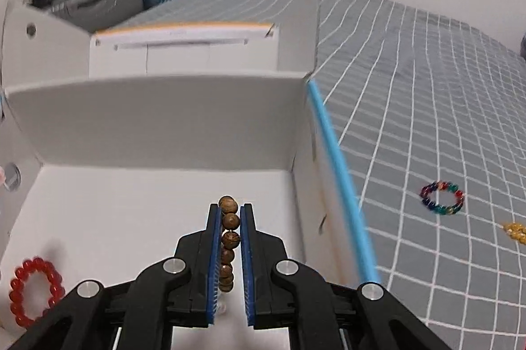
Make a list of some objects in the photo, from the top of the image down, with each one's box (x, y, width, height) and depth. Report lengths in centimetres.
1. multicolored bead bracelet: [420, 181, 44, 34]; 27.2 cm
2. red string bracelet: [8, 257, 57, 71]; 19.1 cm

